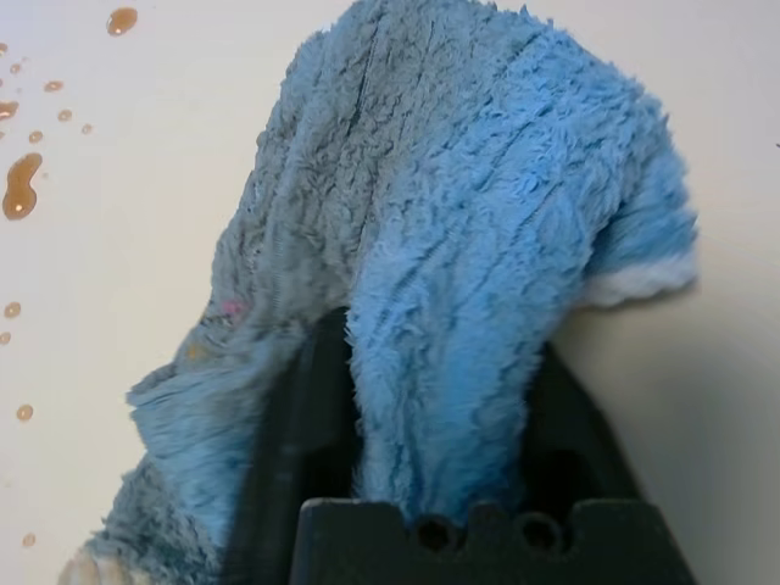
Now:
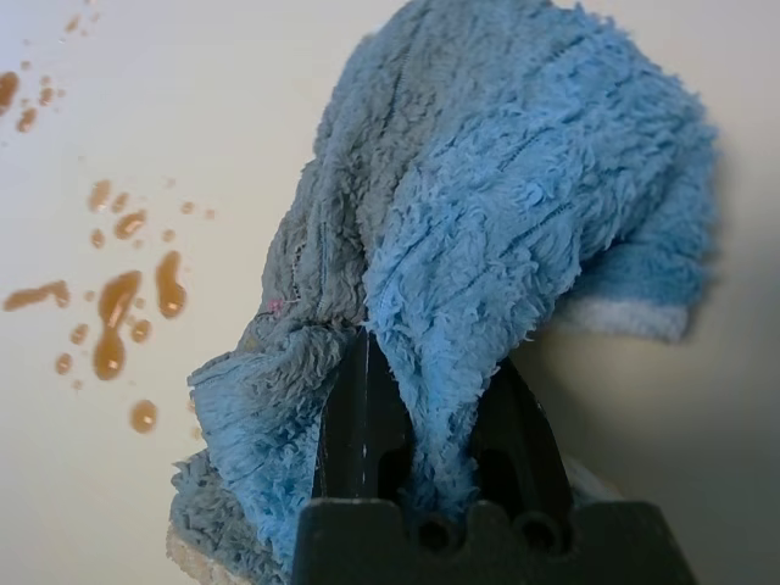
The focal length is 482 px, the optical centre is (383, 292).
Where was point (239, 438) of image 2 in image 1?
moved
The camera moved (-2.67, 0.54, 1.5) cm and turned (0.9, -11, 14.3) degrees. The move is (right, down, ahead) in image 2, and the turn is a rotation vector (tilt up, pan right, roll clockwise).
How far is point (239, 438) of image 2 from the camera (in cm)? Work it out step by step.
Same point in image 1: it moved, so can't triangulate
Depth ~ 9.7 cm
